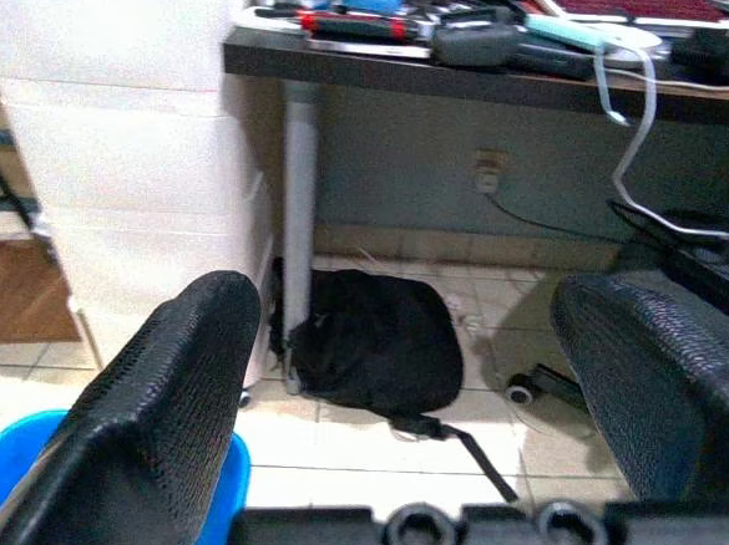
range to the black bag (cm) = 94.3
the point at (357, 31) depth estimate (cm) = 56.5
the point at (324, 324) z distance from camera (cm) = 94.9
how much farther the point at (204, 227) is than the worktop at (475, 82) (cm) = 17.6
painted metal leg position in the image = (299, 215)
